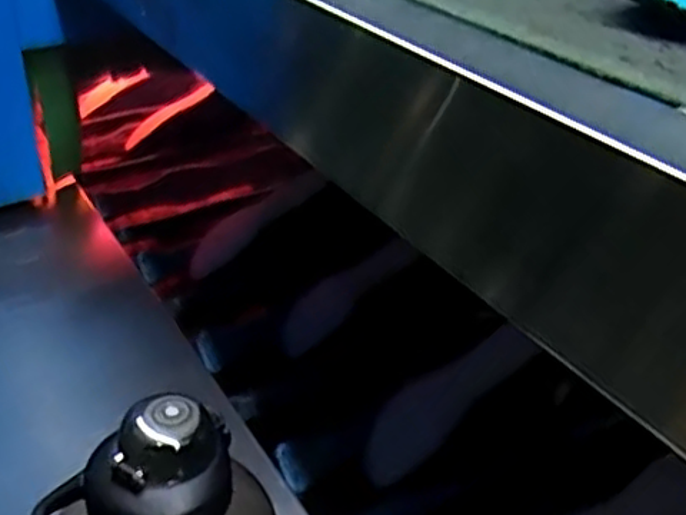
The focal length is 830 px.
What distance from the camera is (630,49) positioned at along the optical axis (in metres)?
0.368

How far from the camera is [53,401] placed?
0.748 m

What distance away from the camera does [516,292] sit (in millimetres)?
519

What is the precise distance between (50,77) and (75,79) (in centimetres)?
2.9

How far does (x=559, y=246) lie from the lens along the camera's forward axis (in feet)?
1.680

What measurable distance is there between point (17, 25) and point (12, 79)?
0.230 ft

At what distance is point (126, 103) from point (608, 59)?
1.009 meters

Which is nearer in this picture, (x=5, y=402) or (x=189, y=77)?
(x=5, y=402)

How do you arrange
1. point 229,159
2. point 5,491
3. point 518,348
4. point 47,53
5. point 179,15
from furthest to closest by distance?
1. point 229,159
2. point 47,53
3. point 518,348
4. point 5,491
5. point 179,15

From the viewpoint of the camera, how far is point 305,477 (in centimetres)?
75.3

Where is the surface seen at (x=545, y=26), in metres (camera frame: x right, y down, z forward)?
(0.096, -0.110, 0.395)

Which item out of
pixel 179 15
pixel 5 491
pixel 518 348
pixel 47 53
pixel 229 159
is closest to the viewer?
pixel 179 15

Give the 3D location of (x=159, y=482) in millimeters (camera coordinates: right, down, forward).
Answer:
(-93, 114, 423)

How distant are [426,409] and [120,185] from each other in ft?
1.976

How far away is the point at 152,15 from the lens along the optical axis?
611 mm

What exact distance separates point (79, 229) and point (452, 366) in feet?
1.724

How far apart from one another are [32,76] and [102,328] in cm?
30.9

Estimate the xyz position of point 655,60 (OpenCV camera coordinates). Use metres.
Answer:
(0.134, -0.084, 0.357)

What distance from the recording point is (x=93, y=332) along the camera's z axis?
2.671 ft

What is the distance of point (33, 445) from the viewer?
0.716 m

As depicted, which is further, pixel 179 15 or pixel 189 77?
pixel 189 77

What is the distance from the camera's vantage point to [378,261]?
2.968 ft

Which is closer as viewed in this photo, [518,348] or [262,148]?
[518,348]
